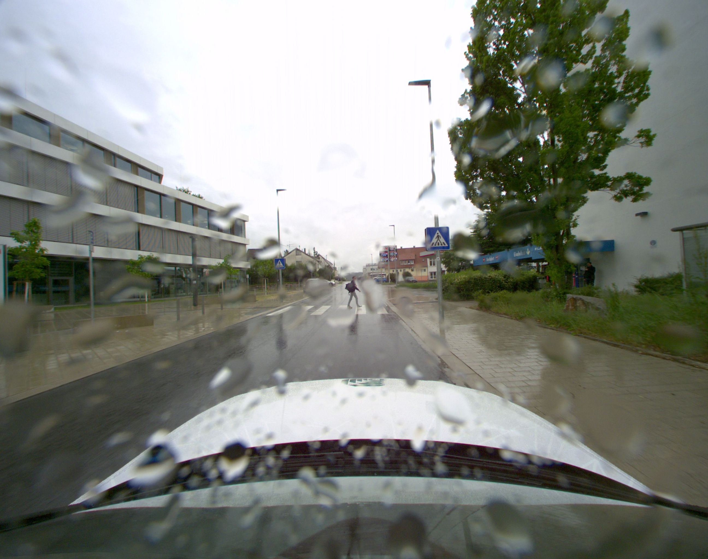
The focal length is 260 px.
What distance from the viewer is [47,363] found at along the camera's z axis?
5.14 m

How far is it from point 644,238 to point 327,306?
51.7 feet

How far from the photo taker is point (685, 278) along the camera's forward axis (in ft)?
17.1

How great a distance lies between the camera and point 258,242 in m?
18.2

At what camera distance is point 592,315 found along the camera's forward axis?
607 centimetres

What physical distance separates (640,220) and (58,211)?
136 ft

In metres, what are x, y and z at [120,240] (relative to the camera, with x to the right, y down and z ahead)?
(-25.30, -3.86, 28.06)

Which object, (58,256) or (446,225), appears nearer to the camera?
(446,225)

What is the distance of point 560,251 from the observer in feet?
32.5

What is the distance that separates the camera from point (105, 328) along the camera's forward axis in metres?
8.87

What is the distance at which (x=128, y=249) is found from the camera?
2891 centimetres

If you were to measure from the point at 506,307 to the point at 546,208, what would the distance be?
4037 mm

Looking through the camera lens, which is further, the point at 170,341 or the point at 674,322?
the point at 170,341

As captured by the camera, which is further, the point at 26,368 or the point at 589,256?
the point at 589,256

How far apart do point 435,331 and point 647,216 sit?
1293 centimetres

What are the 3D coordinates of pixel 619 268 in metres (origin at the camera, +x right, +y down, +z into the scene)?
(13.39, -0.45, 13.60)

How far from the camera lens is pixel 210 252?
1567 inches

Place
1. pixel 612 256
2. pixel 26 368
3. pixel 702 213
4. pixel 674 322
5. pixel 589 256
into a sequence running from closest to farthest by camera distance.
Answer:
pixel 674 322 → pixel 26 368 → pixel 702 213 → pixel 612 256 → pixel 589 256

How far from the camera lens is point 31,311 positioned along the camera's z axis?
1512cm

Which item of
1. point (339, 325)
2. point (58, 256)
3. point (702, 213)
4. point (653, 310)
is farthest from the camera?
point (58, 256)

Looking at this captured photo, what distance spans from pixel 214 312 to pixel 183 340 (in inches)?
294

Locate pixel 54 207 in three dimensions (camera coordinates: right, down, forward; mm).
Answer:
(-26627, -6127, 23149)

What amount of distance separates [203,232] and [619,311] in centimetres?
4371
